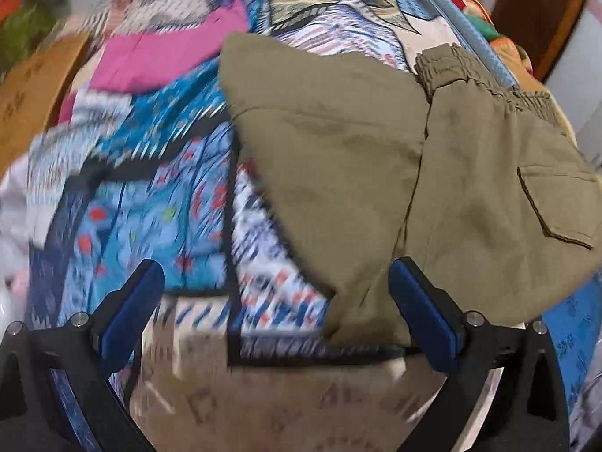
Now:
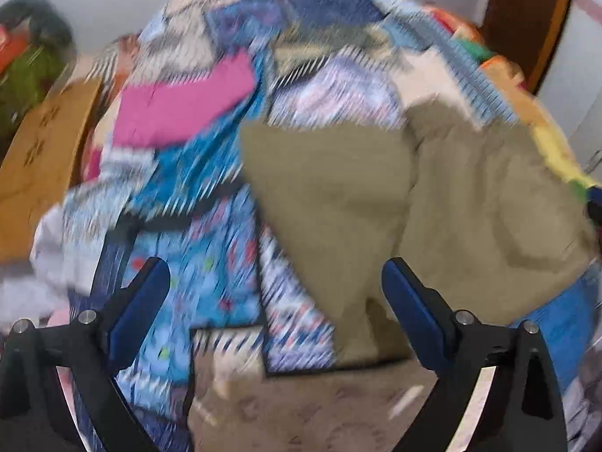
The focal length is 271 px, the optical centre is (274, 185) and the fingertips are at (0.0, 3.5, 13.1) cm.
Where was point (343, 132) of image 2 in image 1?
[347, 60]
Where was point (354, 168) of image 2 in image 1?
[361, 99]
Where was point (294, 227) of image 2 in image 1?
[280, 163]
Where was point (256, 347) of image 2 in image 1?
[221, 322]
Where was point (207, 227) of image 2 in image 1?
[174, 171]
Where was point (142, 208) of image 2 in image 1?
[110, 154]
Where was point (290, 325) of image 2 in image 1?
[267, 295]
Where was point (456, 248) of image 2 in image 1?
[482, 213]
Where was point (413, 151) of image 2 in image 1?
[426, 98]
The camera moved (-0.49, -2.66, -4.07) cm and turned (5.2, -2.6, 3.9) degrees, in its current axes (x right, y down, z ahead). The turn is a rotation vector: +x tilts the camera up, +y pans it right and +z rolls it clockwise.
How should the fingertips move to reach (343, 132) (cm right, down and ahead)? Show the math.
Match in image 1: (347, 60)
Lens distortion: too large to triangulate
Depth by eye ≈ 21.8 cm
Right of the camera ≈ 5.7 cm
Down from the camera ≈ -4.4 cm
Offset = (right, down, depth) - fingertips = (5.7, -4.4, 21.8) - (0.0, 3.5, 13.1) = (5.7, -7.9, 8.7) cm
Between the fingers? no
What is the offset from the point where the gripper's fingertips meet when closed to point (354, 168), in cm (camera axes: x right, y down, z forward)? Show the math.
Match in image 1: (361, 99)
Lens distortion: too large to triangulate
Depth by eye ≈ 19.3 cm
Right of the camera ≈ 5.9 cm
Down from the camera ≈ -1.2 cm
Offset = (right, down, depth) - fingertips = (5.9, -1.2, 19.3) - (0.0, 3.5, 13.1) = (5.9, -4.7, 6.2) cm
Between the fingers? no
